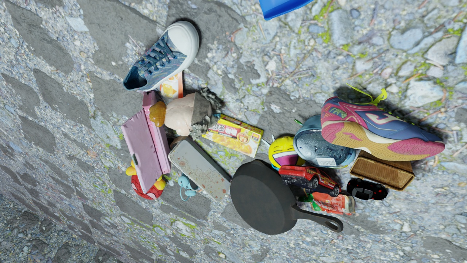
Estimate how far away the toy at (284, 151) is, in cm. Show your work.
Edges: (283, 136), (298, 165)
Actual size ≈ 7.9 cm
Size in pixels = √((298 − 283)² + (165 − 136)²) = 33 px
Focal length ≈ 330 px
Distance from the camera = focal length × actual size / size in pixels = 330 × 7.9 / 33 = 79.0 cm
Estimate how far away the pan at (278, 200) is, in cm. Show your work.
Edges: (248, 162), (338, 232)
Actual size ≈ 31.1 cm
Size in pixels = √((338 − 248)² + (232 − 162)²) = 114 px
Distance from the camera = focal length × actual size / size in pixels = 330 × 31.1 / 114 = 90.0 cm
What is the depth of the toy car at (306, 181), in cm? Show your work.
Edges: (280, 176), (338, 184)
Actual size ≈ 14.0 cm
Size in pixels = √((338 − 280)² + (184 − 176)²) = 59 px
Distance from the camera = focal length × actual size / size in pixels = 330 × 14.0 / 59 = 78.3 cm
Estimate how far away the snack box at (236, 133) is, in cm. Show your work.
Edges: (202, 134), (255, 155)
Actual size ≈ 14.5 cm
Size in pixels = √((255 − 202)² + (155 − 134)²) = 57 px
Distance from the camera = focal length × actual size / size in pixels = 330 × 14.5 / 57 = 83.9 cm
